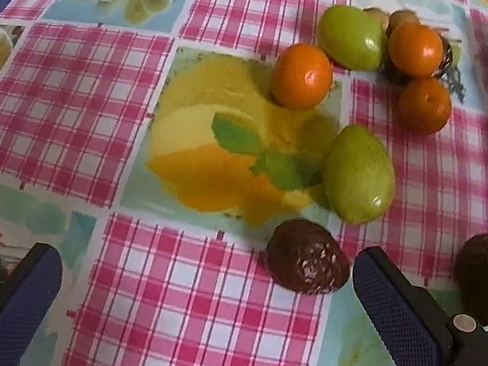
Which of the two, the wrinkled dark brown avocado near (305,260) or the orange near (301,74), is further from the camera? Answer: the orange
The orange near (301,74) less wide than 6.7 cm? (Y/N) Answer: Y
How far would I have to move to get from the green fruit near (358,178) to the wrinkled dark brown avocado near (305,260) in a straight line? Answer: 4.8 cm
